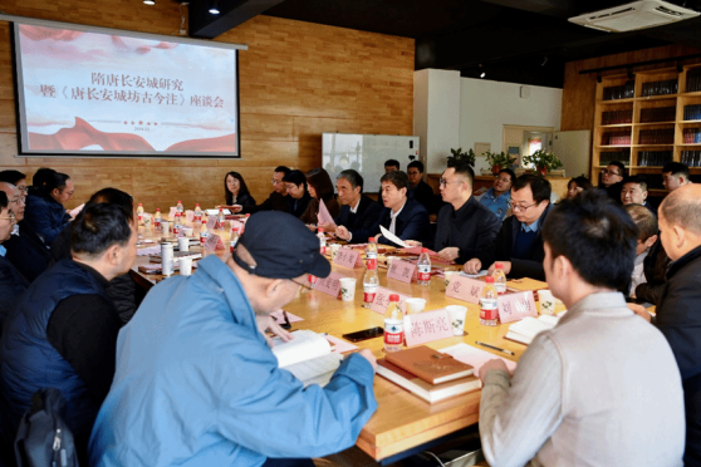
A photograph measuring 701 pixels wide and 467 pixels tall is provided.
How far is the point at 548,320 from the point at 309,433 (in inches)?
48.9

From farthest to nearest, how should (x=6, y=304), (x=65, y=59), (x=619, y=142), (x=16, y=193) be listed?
1. (x=619, y=142)
2. (x=65, y=59)
3. (x=16, y=193)
4. (x=6, y=304)

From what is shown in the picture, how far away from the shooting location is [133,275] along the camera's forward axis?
3307 millimetres

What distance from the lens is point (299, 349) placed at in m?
1.70

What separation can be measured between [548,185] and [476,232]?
68cm

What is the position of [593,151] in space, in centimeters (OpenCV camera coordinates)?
(461, -156, 960)

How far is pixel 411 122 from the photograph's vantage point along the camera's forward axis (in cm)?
904

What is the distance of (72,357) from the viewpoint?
1.53 metres

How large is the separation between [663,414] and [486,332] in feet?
2.97

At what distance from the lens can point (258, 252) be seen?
1.26 m

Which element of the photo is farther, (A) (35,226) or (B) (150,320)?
(A) (35,226)

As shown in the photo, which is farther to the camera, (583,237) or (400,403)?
(400,403)

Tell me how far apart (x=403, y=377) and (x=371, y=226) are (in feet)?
10.5

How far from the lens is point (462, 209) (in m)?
3.71

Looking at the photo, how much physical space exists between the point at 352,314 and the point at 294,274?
41.5 inches

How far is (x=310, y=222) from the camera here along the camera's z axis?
5.60 meters

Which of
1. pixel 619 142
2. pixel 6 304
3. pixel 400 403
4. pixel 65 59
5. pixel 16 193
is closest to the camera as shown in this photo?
pixel 400 403

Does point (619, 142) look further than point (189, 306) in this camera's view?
Yes

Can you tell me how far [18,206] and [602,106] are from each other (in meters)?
9.42

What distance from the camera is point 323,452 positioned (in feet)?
3.88

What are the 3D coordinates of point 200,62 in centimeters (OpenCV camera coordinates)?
(-207, -236, 712)

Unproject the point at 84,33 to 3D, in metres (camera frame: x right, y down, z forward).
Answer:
(-3.24, -2.45, 6.35)

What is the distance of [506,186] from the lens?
6330 millimetres
